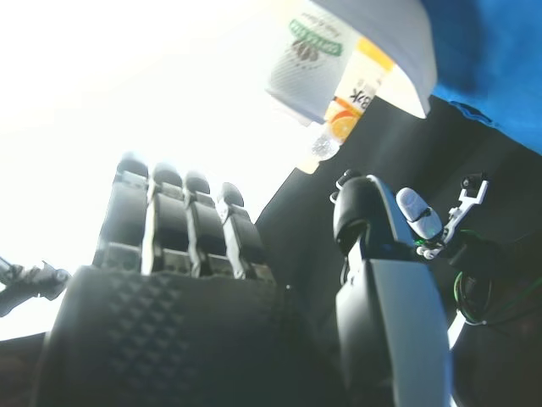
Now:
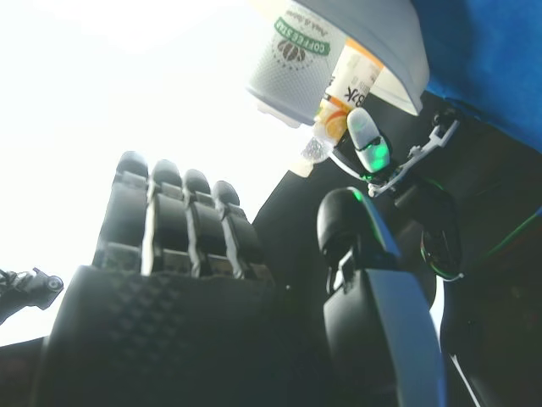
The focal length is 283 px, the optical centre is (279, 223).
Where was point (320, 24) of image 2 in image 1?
[334, 25]
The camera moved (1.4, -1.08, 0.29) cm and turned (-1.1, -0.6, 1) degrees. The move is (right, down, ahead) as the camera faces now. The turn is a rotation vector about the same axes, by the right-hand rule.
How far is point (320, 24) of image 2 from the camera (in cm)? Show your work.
Same point in image 1: (334, 25)
Lens distortion: small
Corrected for the turn = (334, 25) rotated by (1.1, 0.6, -1) degrees = (334, 15)
Disparity in x = 334 - 320 = 14 px
Pixels from centre = 334 - 279 = 55 px
Depth = (focal length * move right - pixels from centre * move ahead) / disparity = (283 * 1.4 - 55 * 0.29) / 14 = (396.2 - 15.95) / 14 = 380.25 / 14 = 27.2 cm
